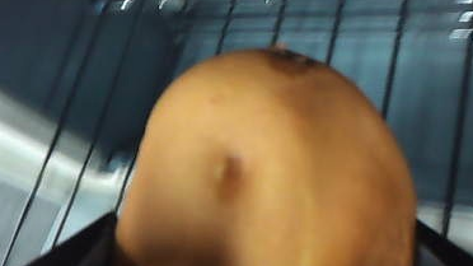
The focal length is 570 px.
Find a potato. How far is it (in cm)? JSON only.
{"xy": [268, 225], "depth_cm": 9.0}
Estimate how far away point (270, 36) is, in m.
0.272
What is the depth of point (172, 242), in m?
0.097
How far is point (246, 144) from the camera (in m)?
0.093
